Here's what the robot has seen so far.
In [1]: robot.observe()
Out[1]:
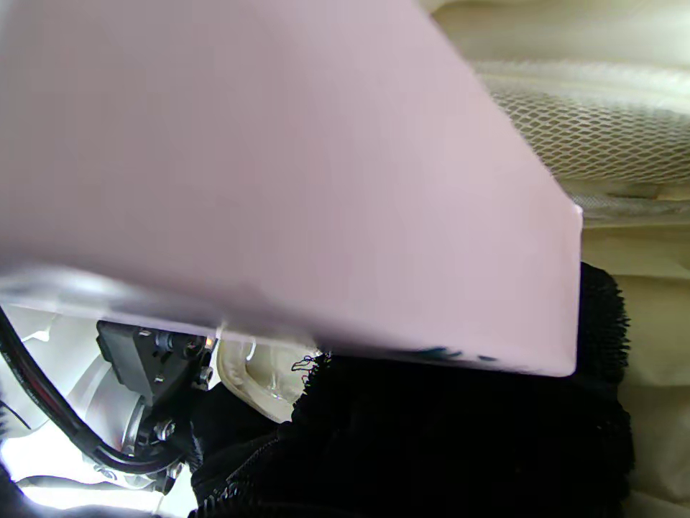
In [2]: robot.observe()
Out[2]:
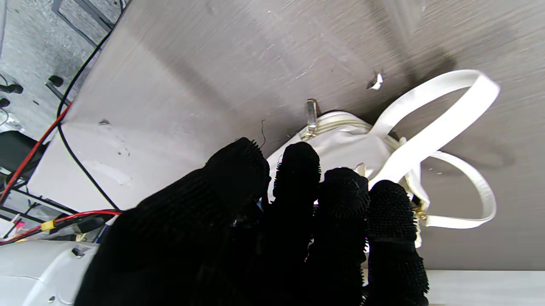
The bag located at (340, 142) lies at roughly 23.9cm from the camera.
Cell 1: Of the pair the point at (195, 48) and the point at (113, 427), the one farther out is the point at (113, 427).
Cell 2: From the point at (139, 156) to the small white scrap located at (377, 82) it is 41.3cm.
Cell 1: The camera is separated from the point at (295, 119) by 5.7cm.
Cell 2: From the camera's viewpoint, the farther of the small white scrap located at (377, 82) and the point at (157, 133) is the point at (157, 133).
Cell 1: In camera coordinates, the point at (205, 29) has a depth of 5.2cm.
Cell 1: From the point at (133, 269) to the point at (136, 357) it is 13.4cm.
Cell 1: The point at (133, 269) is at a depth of 4.7cm.
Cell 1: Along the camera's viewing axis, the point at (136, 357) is 16.0cm out.
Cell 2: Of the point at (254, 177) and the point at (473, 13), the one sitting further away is the point at (473, 13).
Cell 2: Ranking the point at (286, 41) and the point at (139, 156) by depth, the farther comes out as the point at (139, 156).
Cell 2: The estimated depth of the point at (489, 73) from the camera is 18.4cm.
